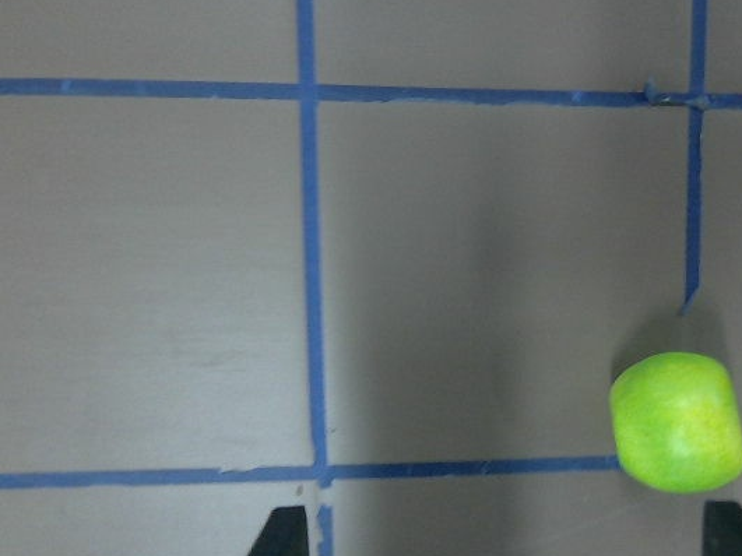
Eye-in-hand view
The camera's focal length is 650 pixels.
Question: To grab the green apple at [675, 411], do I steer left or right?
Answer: right

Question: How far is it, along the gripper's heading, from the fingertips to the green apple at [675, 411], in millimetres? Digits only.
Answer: 204

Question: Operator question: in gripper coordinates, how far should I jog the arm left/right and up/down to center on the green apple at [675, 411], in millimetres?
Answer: right: 113; down: 37

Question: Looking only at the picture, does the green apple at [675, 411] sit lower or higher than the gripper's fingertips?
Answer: higher

